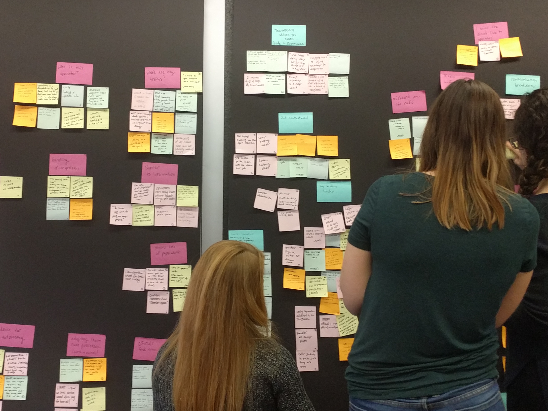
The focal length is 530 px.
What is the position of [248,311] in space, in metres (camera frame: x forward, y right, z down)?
(1.23, -0.06, 0.25)

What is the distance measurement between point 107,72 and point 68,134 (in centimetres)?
28

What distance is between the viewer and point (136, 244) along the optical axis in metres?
1.99

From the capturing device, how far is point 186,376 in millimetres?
1163

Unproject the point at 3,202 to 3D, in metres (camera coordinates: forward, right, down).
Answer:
(1.94, -1.03, -0.01)

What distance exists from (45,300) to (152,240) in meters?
0.46

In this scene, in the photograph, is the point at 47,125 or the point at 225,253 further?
the point at 47,125

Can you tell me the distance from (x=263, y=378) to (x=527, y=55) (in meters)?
1.72

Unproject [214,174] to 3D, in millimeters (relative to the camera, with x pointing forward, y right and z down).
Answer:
(2068, -238, -123)

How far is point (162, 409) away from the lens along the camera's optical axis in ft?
4.07

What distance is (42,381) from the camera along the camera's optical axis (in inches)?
76.3

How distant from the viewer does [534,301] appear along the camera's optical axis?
4.43 ft

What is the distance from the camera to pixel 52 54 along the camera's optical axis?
6.49 ft

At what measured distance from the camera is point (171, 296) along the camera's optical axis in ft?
6.54

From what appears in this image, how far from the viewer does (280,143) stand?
2.04 meters

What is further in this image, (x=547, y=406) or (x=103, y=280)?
(x=103, y=280)

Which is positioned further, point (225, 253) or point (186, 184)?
point (186, 184)

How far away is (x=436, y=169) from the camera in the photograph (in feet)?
4.04

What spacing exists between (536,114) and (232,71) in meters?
1.09

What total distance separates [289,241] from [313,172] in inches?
11.1

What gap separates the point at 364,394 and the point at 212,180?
109 cm
